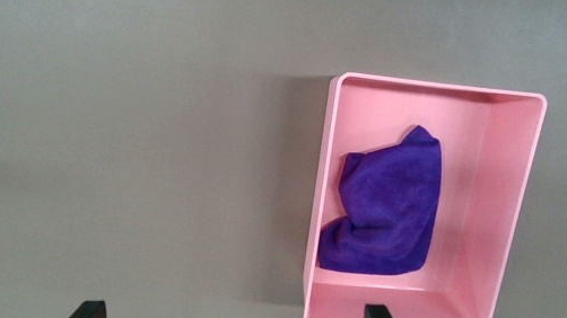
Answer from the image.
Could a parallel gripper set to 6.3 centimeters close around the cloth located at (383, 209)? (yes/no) no
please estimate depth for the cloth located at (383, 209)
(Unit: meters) 0.59 meters
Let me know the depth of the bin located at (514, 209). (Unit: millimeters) 523 millimeters
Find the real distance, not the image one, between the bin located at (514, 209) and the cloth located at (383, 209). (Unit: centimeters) 16 centimeters
